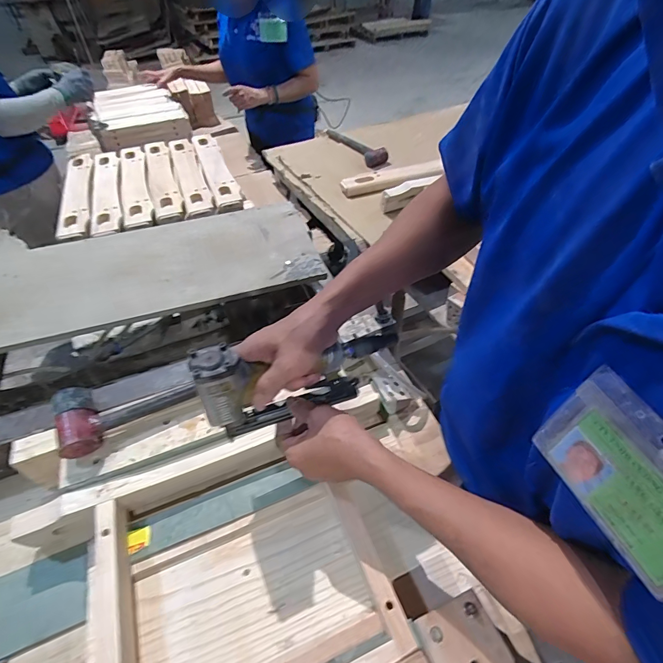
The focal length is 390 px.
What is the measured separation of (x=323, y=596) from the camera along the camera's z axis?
448 mm

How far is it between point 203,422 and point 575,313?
1.542ft

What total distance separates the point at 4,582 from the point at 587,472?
25.43 inches

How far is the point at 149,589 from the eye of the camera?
458 millimetres

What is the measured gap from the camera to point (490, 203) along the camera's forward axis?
315mm

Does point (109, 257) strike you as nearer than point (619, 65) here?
No

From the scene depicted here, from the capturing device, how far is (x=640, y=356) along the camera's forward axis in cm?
19.3

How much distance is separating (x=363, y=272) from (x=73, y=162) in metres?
1.173

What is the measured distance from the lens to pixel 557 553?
297 millimetres

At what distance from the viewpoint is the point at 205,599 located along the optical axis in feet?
1.477

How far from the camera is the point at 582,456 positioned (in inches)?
9.27

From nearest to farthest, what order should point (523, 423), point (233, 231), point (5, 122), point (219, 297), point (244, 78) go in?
point (523, 423)
point (219, 297)
point (233, 231)
point (5, 122)
point (244, 78)

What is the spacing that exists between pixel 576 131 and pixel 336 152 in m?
1.223

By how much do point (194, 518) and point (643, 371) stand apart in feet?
1.653

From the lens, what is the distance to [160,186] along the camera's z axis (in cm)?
115.7

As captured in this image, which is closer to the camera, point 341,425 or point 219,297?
point 341,425

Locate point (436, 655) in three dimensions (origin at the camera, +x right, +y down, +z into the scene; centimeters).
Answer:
(9.7, 30.1, 36.0)

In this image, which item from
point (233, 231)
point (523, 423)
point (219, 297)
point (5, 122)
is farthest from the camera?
point (5, 122)

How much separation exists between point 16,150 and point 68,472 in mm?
1198

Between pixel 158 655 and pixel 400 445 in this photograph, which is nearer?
pixel 158 655

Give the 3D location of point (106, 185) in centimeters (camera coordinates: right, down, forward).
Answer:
(-60.4, -39.3, 104.3)

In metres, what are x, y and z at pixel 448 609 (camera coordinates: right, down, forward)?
(0.115, 0.274, 0.382)

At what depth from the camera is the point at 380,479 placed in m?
0.375
